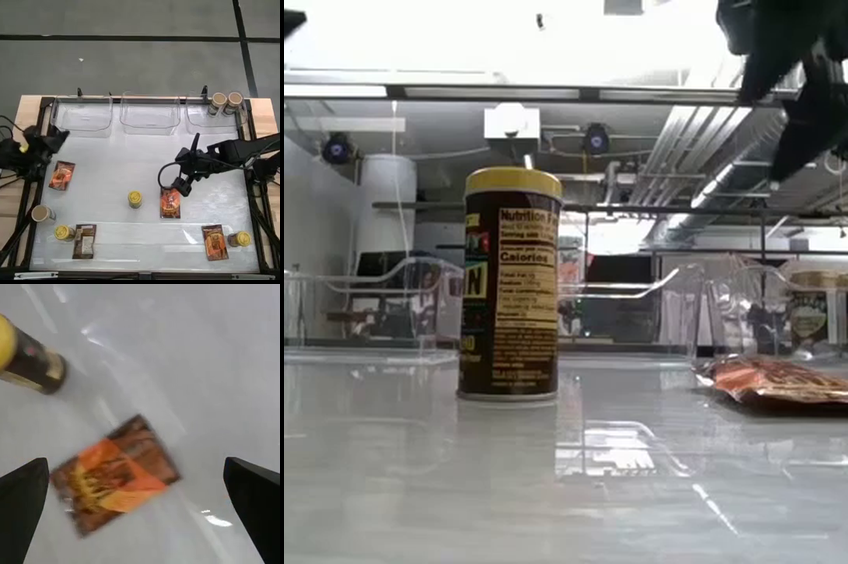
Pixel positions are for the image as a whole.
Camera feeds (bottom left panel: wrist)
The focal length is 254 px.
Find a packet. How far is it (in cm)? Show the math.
Position in the image: (114, 474)
Edge pixels: (92, 445), (133, 509)
Apparent span = sqrt((133 - 92)**2 + (509 - 445)**2) = 76 px
True span ~ 7.8 cm
Distance = focal length * true span / apparent span = 254 * 7.8 / 76 = 26.1 cm
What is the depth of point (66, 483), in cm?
27.6
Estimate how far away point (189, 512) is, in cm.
24.5
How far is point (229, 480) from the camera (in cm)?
10.3
